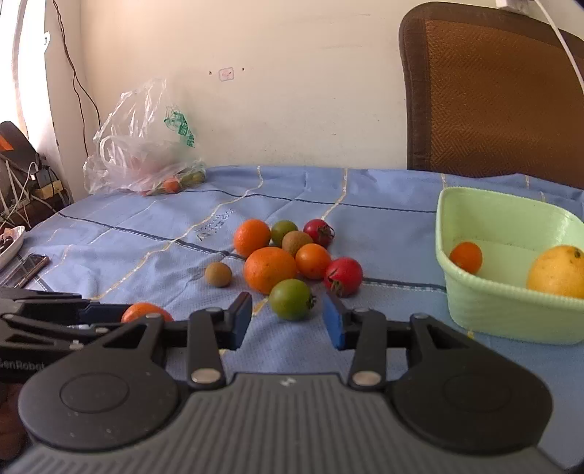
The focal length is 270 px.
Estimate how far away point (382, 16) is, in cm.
28.8
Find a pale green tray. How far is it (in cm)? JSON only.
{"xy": [510, 317], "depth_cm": 11.6}
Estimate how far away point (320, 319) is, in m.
0.182
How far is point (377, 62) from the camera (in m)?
0.332
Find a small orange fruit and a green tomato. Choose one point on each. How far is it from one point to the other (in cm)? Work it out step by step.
Small orange fruit: at (466, 257), depth ≈ 17.8 cm
Green tomato: at (291, 299), depth ≈ 17.0 cm
Gap in the image plane ≈ 13.9 cm
Depth gap = 17.8 - 17.0 = 0.8 cm
Straight-line distance = √(gap in the image plane² + depth gap²) = √(13.9² + 0.8²) = 13.9 cm
